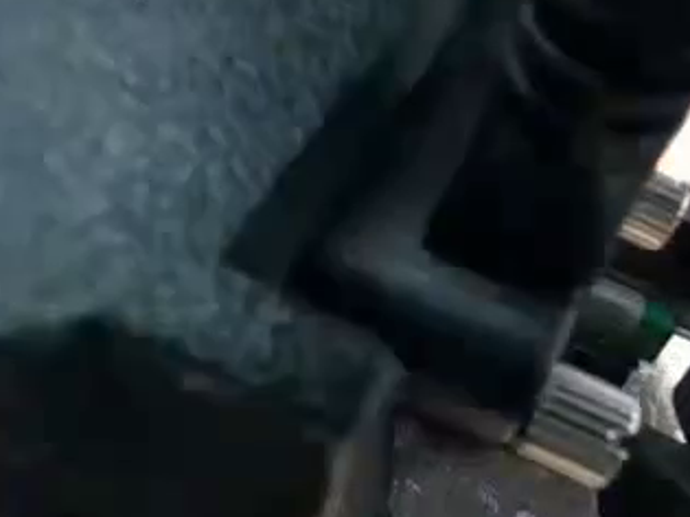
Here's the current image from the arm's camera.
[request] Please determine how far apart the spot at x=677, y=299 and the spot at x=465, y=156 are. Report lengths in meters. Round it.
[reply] 0.06
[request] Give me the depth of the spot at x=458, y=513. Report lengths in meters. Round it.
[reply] 0.11
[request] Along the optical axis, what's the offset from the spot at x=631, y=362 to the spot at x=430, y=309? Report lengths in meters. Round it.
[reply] -0.04
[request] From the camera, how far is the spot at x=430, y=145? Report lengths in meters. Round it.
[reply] 0.06
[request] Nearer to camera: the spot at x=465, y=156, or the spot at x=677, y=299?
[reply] spot at x=465, y=156
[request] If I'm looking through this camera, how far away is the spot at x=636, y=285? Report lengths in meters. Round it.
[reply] 0.10
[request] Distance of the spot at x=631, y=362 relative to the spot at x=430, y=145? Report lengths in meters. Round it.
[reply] 0.05
